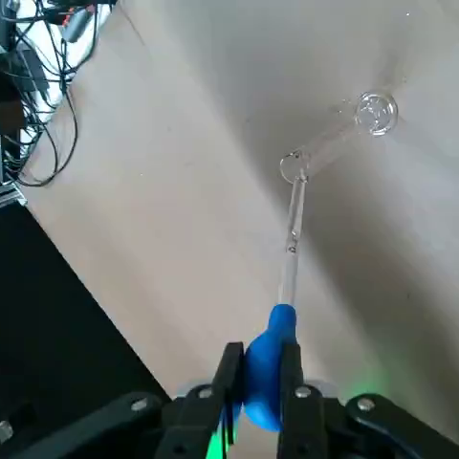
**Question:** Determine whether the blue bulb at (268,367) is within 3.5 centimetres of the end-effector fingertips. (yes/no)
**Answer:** yes

